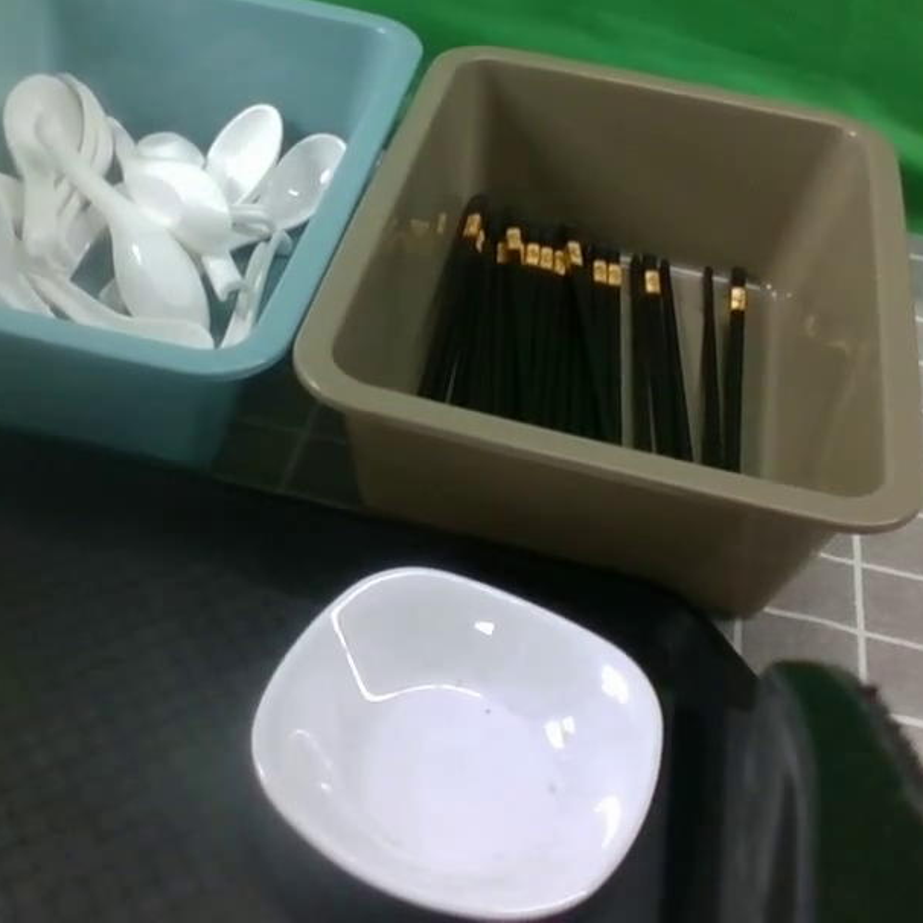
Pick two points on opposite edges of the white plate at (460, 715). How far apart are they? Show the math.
Real size ≈ 12.9 cm
Edges: (278, 668), (639, 827)
Size in pixels = √((639 − 278)² + (827 − 668)²) = 394 px
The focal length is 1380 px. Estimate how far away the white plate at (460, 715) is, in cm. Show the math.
Distance from the camera = focal length × real size ÷ size in pixels = 1380 × 12.9 ÷ 394 = 45.2 cm
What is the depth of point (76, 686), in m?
0.481
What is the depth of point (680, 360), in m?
0.659
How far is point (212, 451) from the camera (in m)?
0.565
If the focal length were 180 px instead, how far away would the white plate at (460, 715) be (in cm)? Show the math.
Distance from the camera = focal length × real size ÷ size in pixels = 180 × 12.9 ÷ 394 = 5.9 cm
